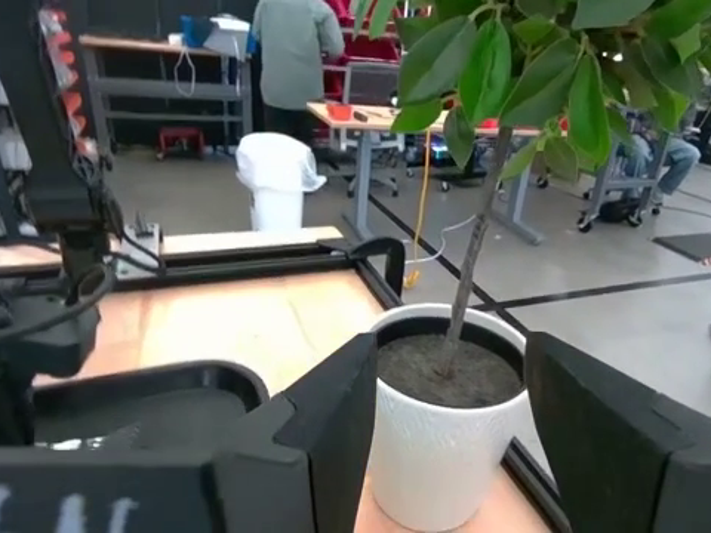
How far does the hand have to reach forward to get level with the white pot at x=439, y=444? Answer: ~5.8 in.
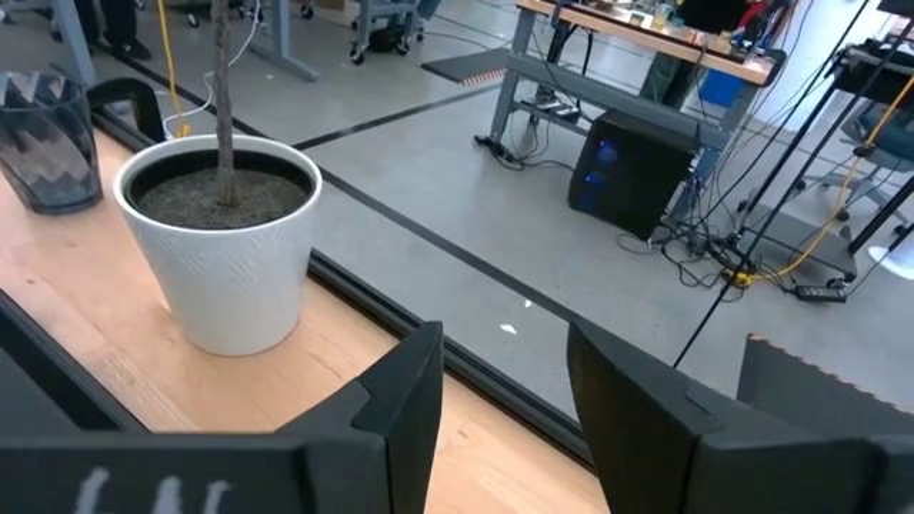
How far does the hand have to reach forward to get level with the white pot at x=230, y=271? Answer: ~6.9 in.
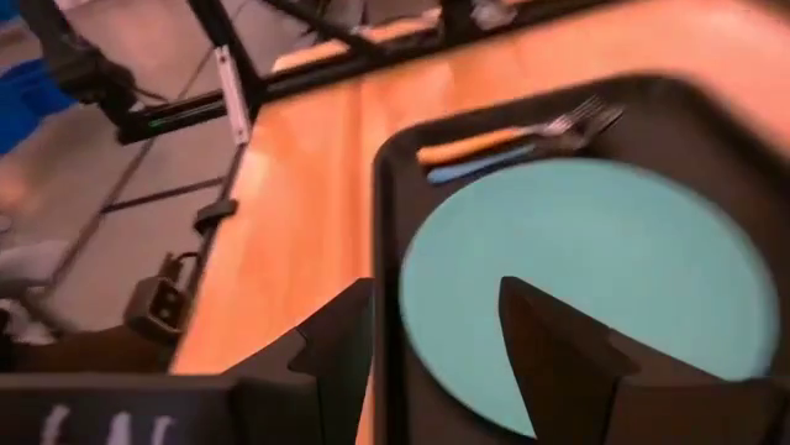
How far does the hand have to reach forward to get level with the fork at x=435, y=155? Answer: ~13.3 in.
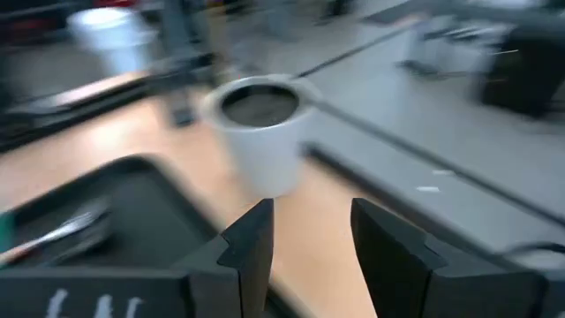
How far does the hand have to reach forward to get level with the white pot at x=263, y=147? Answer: ~8.5 in.
